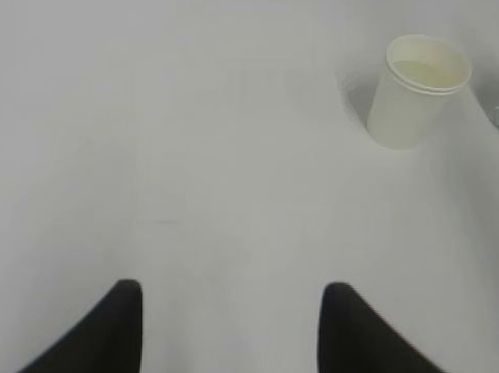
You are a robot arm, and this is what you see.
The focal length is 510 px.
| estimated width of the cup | 2.4 in |
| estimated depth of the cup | 18.0 in |
